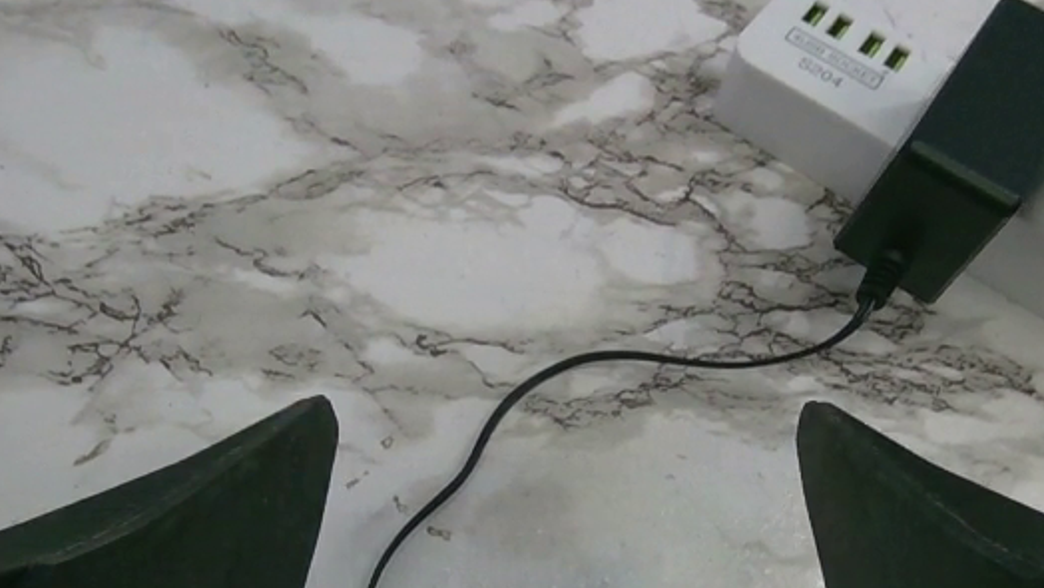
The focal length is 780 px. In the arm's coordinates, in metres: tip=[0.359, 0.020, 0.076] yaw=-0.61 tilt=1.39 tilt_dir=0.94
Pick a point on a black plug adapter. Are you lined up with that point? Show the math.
Black plug adapter: pixel (967, 164)
Going straight down, the gripper lands at: (547, 515)
Error right in the image: about 0.092 m
Error up in the image: about 0.064 m
Image right, in the arm's axes = (cos(yaw), sin(yaw)) = (cos(-0.61), sin(-0.61)) = (0.820, -0.573)
Image up, in the arm's axes = (-sin(yaw), cos(yaw)) = (0.573, 0.820)
Move = error right * image right + error up * image up = 0.092 * (0.820, -0.573) + 0.064 * (0.573, 0.820) = (0.112, 0.000) m
Goal = tip + move = (0.359, 0.020) + (0.112, 0.000) = (0.471, 0.020) m
Length of the move = sqrt(0.112^2 + 0.000^2) = 0.112 m
Lined up (within 0.02 m)? 0.112 >= 0.02, so no
